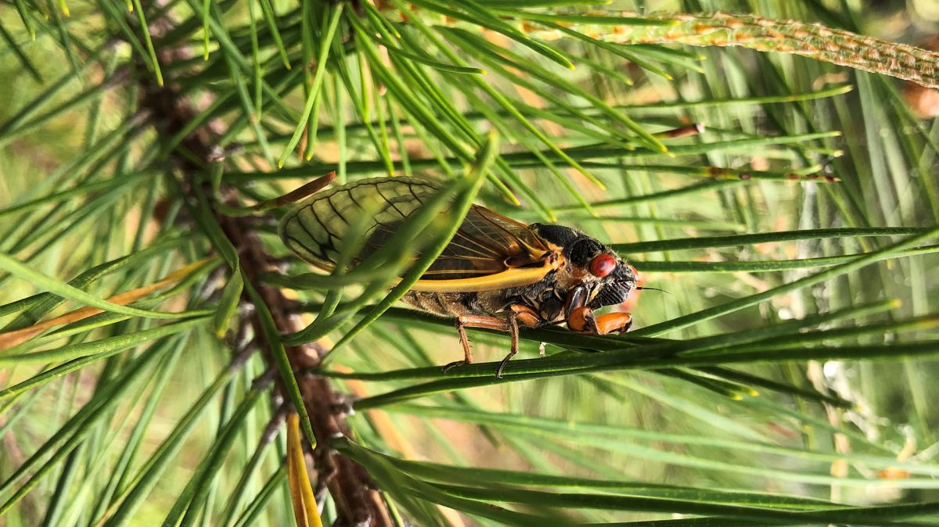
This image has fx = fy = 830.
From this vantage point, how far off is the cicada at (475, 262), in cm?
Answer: 8.3 cm.
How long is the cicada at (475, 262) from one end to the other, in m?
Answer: 0.036 m.
